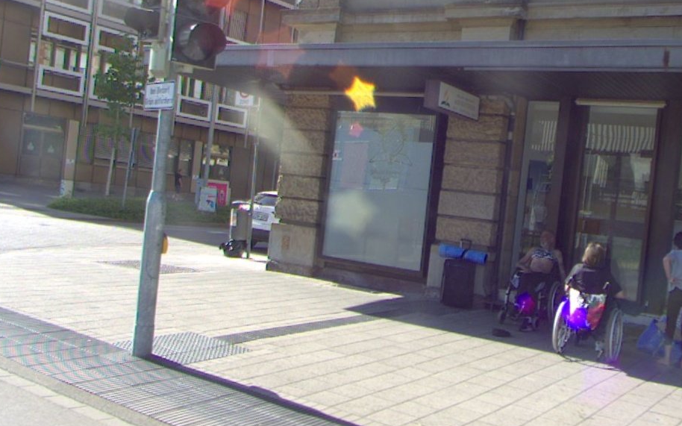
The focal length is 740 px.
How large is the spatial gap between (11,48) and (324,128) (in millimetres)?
30048

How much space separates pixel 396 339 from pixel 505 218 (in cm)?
355

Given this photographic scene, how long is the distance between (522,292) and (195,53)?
4.99 metres

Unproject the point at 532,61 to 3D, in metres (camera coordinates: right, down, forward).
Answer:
(2.29, -1.74, 8.57)

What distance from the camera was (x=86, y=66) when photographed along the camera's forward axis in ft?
134

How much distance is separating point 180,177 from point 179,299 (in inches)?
1300

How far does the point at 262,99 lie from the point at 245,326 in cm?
806

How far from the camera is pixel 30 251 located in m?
13.6

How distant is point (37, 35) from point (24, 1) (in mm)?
1525

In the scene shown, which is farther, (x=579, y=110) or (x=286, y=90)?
(x=286, y=90)

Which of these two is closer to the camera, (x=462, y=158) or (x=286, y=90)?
(x=462, y=158)

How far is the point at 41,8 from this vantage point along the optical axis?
37.4m

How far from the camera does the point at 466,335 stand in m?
8.46

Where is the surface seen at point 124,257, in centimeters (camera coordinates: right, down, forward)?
(-382, 78, 1387)

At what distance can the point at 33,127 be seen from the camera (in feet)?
127

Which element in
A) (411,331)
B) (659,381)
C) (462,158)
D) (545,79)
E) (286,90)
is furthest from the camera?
(286,90)

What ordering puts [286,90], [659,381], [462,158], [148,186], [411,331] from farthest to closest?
[148,186] > [286,90] > [462,158] > [411,331] > [659,381]

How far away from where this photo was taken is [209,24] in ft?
20.3

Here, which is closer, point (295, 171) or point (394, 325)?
point (394, 325)

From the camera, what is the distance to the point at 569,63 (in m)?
8.30

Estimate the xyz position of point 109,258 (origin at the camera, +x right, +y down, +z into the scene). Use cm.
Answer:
(-399, 77, 1352)

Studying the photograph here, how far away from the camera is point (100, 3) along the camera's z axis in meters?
39.4

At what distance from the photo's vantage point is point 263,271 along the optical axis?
1311cm
